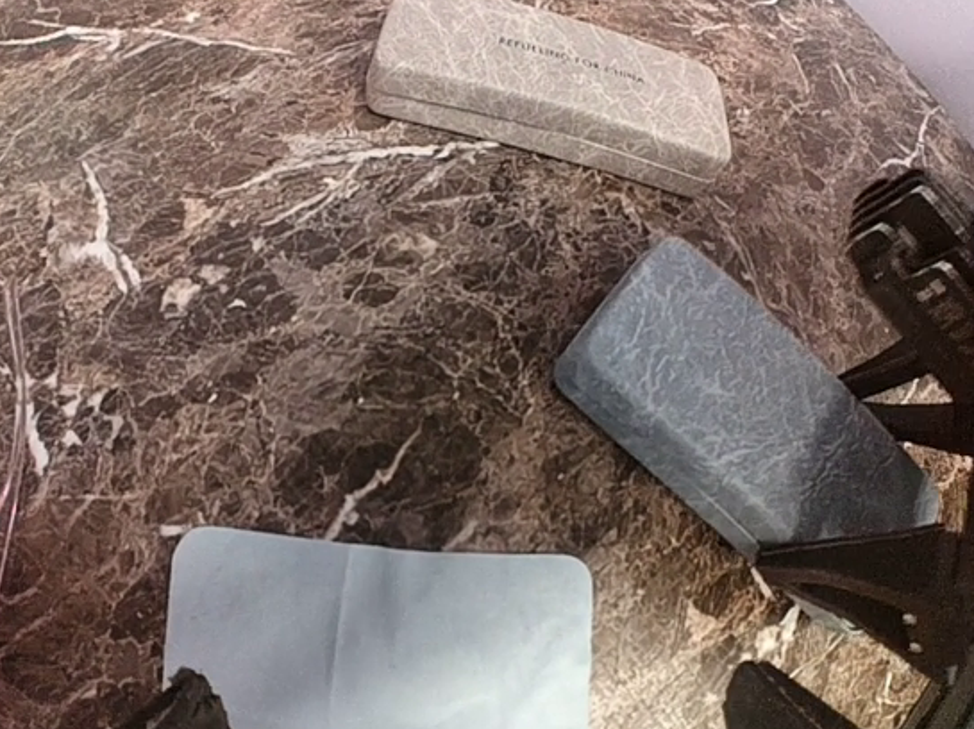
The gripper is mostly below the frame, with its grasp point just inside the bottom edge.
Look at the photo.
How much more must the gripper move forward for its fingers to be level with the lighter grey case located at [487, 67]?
Roughly 19.3 centimeters.
